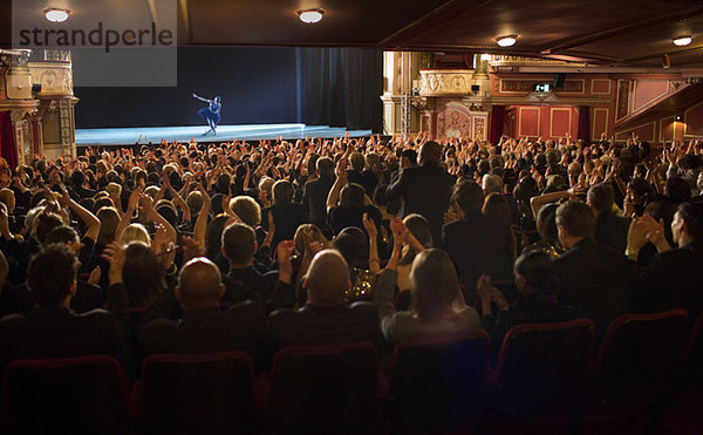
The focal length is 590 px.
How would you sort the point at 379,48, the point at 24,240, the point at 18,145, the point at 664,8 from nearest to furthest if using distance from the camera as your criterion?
1. the point at 24,240
2. the point at 664,8
3. the point at 379,48
4. the point at 18,145

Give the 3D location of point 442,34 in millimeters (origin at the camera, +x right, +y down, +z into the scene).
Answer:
(1129, -2272, 7316)

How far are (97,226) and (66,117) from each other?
13.4 meters

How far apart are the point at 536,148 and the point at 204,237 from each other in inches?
316

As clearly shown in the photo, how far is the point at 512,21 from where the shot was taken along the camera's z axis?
21.0 ft

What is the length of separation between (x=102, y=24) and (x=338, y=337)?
618 centimetres

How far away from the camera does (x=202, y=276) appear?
7.42ft

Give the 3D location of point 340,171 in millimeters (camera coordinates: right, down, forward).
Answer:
(-95, -392, 5043)

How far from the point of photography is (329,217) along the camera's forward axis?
4438mm

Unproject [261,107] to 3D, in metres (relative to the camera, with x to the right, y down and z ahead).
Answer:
(-3.95, -4.86, 25.97)

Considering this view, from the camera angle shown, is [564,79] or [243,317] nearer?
[243,317]

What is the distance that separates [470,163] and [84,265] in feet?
17.3

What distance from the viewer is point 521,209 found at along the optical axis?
562cm

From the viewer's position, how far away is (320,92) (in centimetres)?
2436

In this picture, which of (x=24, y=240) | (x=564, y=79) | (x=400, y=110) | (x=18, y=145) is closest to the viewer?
(x=24, y=240)

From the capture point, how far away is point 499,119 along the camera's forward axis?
1783 cm

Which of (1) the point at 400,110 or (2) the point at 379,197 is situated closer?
(2) the point at 379,197

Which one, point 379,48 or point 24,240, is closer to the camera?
point 24,240

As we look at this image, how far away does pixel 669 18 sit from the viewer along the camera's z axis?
19.5 ft

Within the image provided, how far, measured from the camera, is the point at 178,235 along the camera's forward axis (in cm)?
428

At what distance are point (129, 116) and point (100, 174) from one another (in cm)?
1852

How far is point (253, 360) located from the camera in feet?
7.97

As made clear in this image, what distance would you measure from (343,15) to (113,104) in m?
21.0
